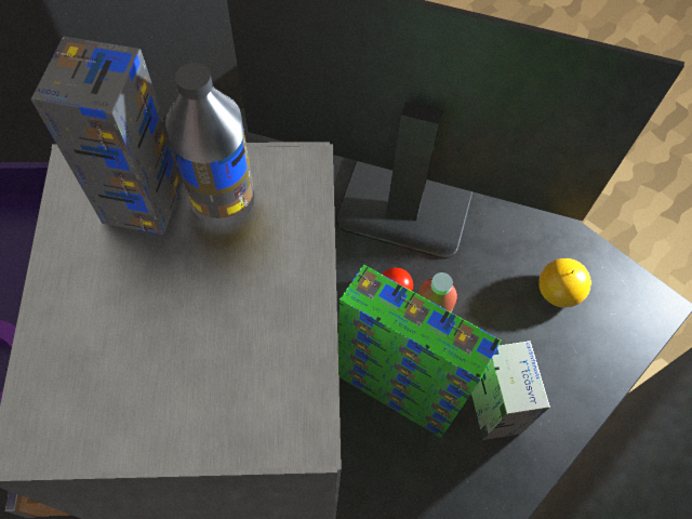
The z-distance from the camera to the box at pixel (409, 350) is 32.9 inches.
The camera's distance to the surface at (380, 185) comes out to 49.0 inches.
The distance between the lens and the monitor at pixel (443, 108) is 38.6 inches.
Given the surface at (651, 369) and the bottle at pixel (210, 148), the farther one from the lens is the surface at (651, 369).
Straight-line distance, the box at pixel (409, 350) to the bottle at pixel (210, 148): 14.1 inches.
